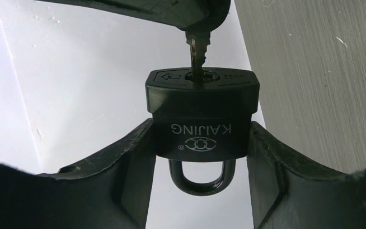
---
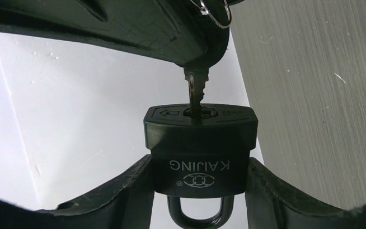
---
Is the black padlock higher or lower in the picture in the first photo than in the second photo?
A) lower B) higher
B) higher
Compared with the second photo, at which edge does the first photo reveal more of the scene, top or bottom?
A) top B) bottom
B) bottom
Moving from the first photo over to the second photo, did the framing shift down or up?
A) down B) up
B) up
